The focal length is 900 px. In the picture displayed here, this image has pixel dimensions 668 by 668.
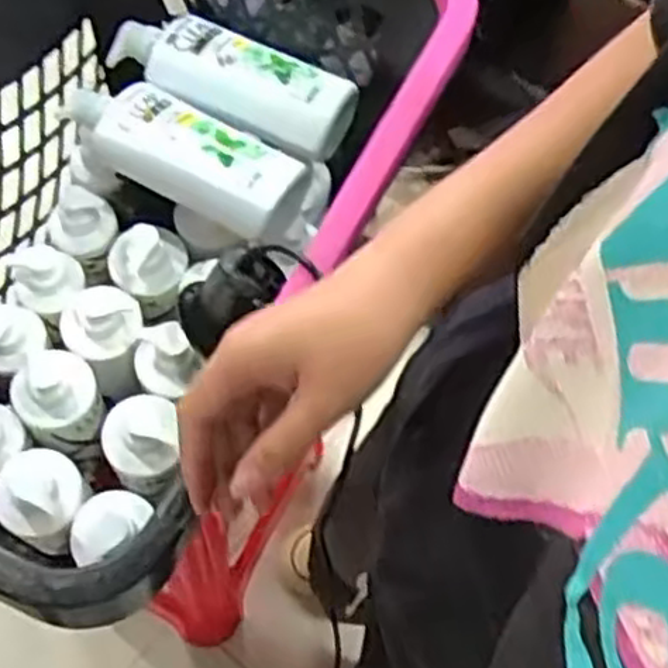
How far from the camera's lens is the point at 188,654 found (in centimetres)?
129.7

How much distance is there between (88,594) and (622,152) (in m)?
0.342

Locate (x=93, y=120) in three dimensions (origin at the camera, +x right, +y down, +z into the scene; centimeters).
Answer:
(-21.3, -18.9, 78.1)

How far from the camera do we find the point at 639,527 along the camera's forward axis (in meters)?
0.267

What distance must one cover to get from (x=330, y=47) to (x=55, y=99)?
0.252 metres

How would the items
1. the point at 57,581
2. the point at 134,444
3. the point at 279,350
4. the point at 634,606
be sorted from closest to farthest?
the point at 634,606
the point at 279,350
the point at 57,581
the point at 134,444

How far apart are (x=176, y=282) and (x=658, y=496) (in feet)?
2.044

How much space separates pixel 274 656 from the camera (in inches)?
52.67

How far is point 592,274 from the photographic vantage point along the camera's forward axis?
31.1 cm

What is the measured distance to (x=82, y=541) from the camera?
72.1 centimetres

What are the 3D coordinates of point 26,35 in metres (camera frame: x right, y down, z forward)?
(-0.261, -0.253, 0.742)

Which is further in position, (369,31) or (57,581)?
(369,31)

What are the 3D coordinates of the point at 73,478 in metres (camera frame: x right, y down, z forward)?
(-0.221, 0.122, 0.748)

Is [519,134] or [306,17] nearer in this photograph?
[519,134]

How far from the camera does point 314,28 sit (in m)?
0.798

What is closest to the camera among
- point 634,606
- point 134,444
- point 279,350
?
point 634,606

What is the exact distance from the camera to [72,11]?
0.781 metres

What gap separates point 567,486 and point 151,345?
0.505 metres

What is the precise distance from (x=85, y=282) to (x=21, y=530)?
0.782 ft

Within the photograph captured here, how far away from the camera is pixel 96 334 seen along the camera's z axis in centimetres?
78.4

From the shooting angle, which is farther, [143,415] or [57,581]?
[143,415]

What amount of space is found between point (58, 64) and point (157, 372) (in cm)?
29.6

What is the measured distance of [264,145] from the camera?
0.772 m
